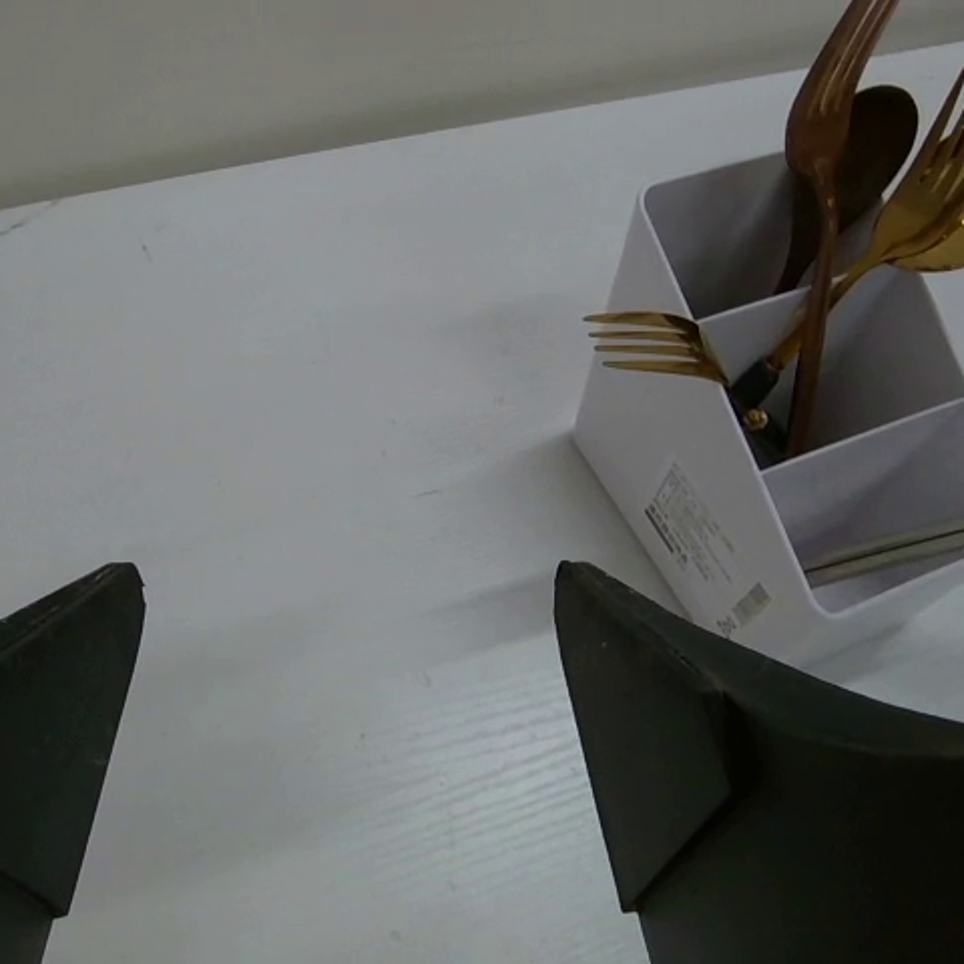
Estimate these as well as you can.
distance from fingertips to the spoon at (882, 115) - 0.259 m.
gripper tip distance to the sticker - 0.199 m.
